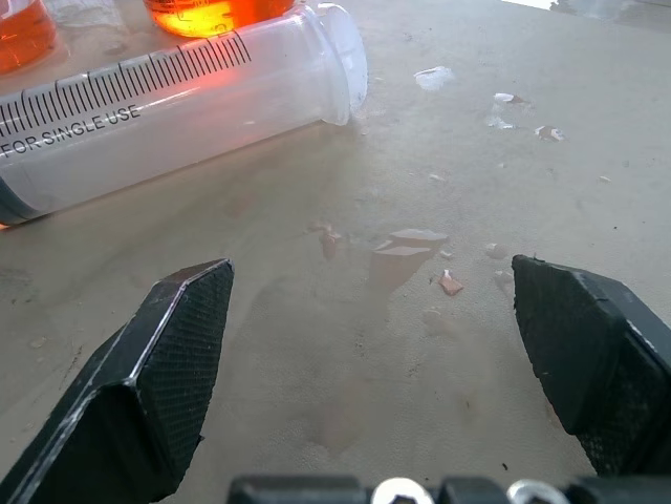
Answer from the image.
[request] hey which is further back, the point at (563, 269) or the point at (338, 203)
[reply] the point at (338, 203)
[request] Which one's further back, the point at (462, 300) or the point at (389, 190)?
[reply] the point at (389, 190)
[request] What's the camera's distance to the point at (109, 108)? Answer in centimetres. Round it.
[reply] 14 centimetres
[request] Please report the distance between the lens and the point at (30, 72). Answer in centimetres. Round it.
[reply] 20 centimetres
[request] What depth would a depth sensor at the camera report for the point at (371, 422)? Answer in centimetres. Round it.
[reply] 10 centimetres
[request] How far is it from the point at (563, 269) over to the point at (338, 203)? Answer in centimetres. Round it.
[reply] 8 centimetres
